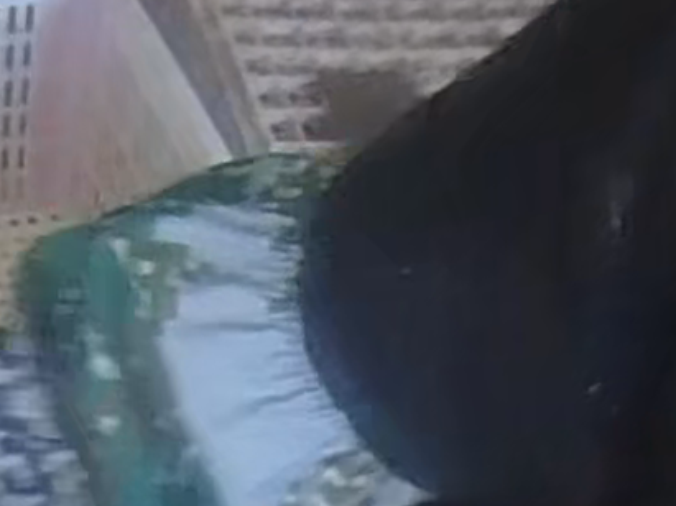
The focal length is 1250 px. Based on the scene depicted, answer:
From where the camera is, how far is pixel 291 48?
1084 mm

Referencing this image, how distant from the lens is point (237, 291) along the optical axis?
0.32 metres

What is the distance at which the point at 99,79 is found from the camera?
3.781ft

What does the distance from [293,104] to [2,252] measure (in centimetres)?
34.6

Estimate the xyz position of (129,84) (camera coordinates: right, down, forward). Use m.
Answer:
(-0.174, -0.141, 1.045)

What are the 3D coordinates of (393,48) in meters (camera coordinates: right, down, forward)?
(0.042, -0.172, 1.117)

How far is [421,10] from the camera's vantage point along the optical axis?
1.18m

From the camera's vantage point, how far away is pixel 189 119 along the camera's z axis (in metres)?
1.00

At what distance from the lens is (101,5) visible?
110.5 centimetres

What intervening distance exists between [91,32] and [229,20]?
0.428 ft

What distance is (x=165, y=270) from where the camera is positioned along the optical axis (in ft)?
1.07

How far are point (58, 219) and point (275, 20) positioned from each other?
303 mm

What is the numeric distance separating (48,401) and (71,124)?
0.88 m

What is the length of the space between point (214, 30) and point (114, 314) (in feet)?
2.49

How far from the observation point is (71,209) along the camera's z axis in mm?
1232

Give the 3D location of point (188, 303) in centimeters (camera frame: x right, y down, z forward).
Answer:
(-3.9, 1.3, 32.3)

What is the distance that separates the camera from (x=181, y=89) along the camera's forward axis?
1.00 metres
